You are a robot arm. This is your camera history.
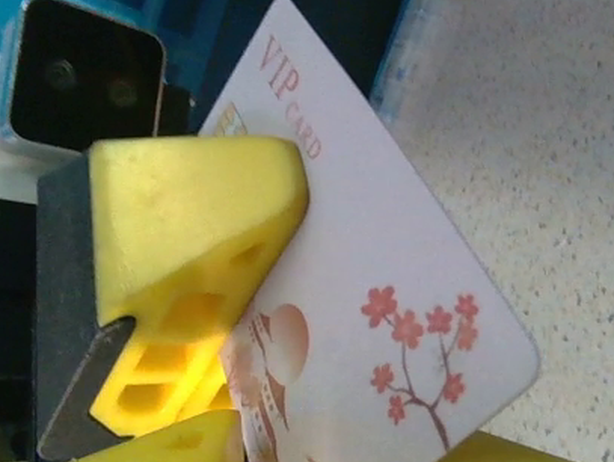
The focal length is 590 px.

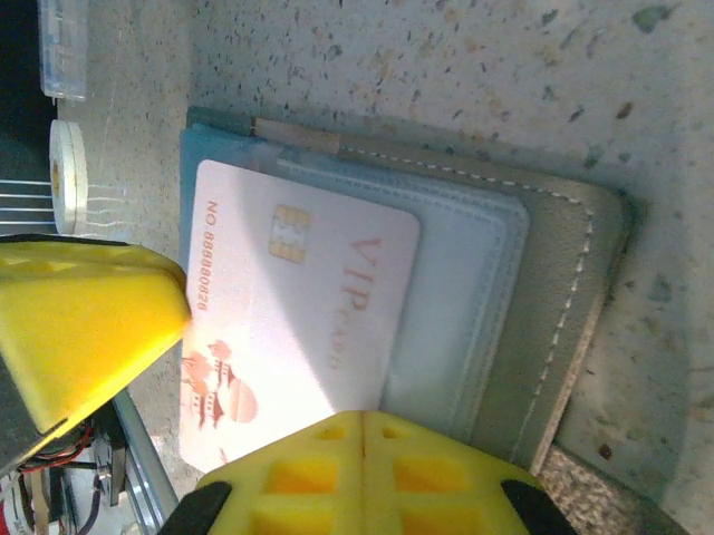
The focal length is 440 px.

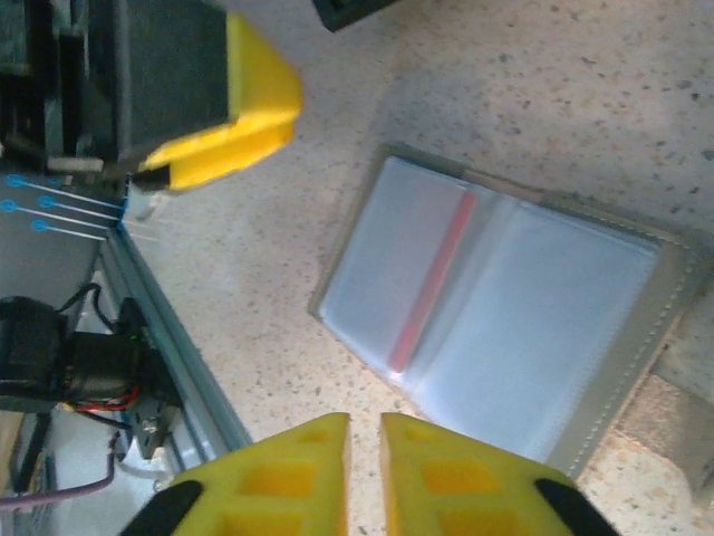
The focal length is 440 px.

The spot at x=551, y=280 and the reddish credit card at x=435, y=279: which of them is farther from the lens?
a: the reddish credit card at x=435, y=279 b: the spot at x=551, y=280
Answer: a
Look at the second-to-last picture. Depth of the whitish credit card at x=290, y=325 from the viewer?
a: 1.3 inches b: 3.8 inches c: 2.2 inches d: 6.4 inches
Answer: b
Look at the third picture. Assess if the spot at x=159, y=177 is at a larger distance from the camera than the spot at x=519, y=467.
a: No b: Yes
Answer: b
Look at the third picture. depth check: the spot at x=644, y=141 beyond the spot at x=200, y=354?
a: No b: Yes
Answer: a
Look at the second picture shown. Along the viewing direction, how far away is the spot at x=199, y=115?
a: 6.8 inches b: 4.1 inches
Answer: a
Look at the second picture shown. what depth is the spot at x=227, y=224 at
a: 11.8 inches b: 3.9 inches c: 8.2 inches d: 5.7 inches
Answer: b
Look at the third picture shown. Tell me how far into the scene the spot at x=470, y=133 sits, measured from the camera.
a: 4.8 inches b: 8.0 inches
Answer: b
